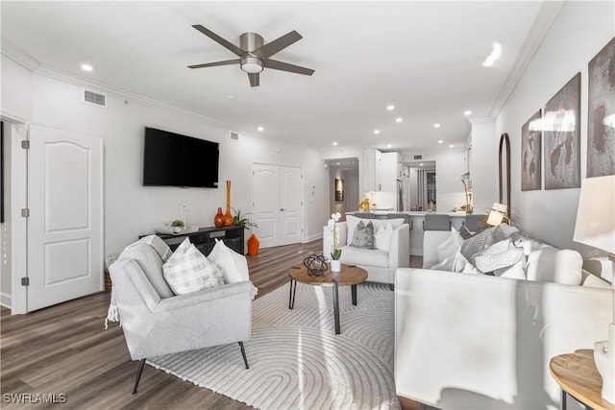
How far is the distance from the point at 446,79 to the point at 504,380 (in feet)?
11.2

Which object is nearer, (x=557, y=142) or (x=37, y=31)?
(x=557, y=142)

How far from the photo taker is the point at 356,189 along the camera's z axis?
39.9 feet

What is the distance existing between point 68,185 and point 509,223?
515 cm

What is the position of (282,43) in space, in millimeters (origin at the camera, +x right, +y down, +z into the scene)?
(-200, -1318, 2428)

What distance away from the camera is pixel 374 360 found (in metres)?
2.16

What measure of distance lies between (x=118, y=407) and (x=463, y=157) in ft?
30.6

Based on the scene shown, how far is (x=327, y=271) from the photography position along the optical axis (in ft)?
10.0

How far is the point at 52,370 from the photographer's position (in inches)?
82.2

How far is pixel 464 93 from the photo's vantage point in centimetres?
420

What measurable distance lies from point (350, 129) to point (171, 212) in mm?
3835

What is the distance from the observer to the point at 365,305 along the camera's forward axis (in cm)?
324

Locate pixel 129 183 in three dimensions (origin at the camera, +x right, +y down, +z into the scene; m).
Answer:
(-2.53, -0.30, 4.23)

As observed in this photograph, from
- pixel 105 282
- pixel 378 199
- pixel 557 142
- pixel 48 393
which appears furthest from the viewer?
pixel 378 199

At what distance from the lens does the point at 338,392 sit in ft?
5.97

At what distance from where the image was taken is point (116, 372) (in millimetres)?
2047

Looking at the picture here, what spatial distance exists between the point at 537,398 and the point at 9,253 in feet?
15.7

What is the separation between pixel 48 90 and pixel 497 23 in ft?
15.3

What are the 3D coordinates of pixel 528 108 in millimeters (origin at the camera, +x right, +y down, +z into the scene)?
(2262, -991, 3037)

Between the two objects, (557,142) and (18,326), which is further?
(18,326)

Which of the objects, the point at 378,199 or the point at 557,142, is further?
the point at 378,199

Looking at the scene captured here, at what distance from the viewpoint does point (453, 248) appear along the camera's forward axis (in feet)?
9.18

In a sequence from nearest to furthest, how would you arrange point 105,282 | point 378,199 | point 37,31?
point 37,31 → point 105,282 → point 378,199
